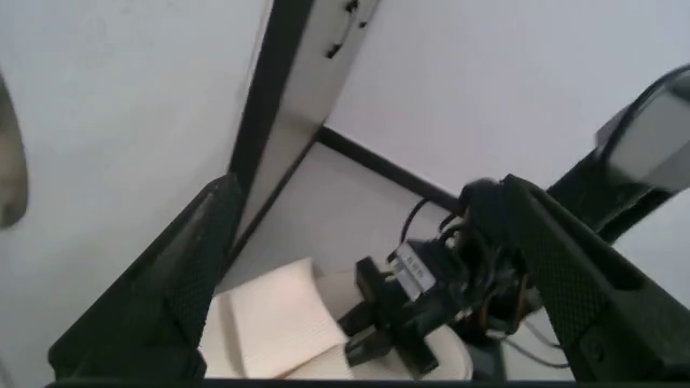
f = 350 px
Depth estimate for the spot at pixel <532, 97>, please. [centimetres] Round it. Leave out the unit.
104
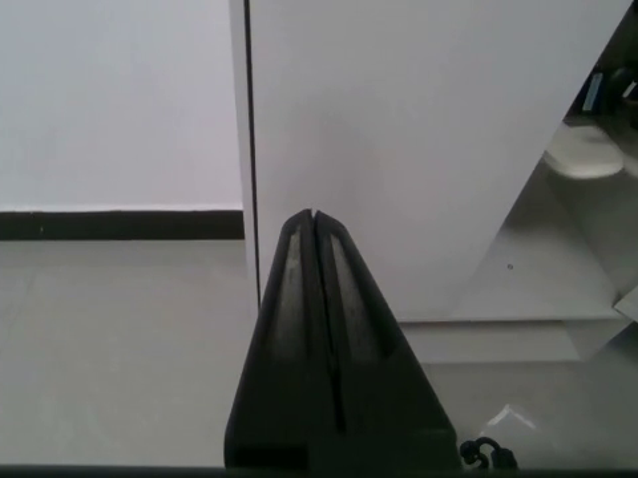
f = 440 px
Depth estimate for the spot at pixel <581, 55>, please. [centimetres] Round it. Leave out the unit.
25
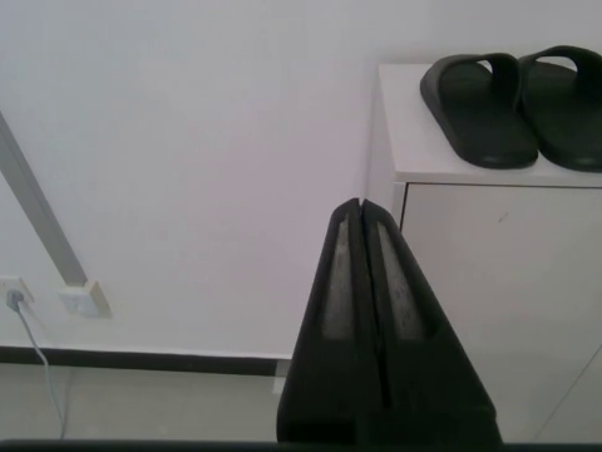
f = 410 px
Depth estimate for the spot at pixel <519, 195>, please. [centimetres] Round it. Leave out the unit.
26
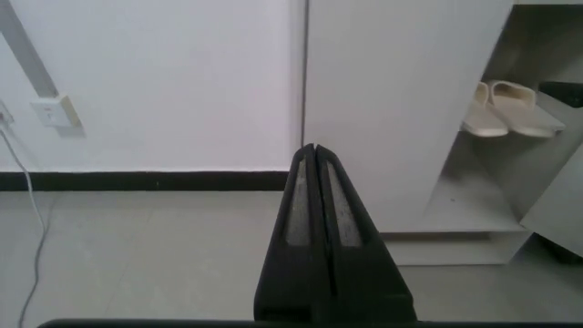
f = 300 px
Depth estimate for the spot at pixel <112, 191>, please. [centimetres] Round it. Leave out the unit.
69
